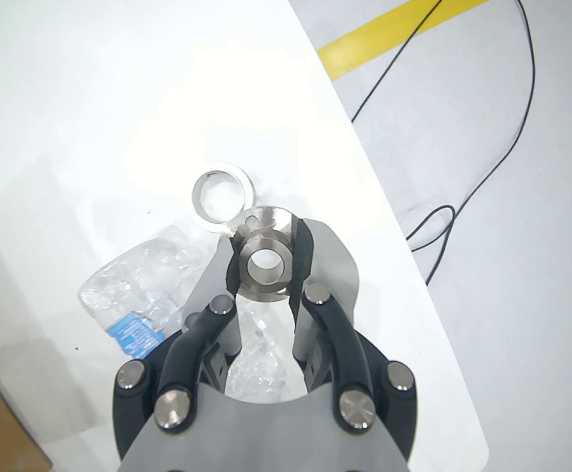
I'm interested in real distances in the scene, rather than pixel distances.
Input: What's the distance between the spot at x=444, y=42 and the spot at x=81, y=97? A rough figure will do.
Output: 35 inches
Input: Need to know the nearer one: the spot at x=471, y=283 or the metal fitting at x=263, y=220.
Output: the metal fitting at x=263, y=220
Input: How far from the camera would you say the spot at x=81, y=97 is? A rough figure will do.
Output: 7 inches
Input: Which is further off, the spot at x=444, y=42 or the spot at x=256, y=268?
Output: the spot at x=444, y=42
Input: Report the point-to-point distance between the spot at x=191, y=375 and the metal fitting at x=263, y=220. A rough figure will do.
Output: 3 inches
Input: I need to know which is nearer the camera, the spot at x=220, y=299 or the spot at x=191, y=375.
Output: the spot at x=191, y=375
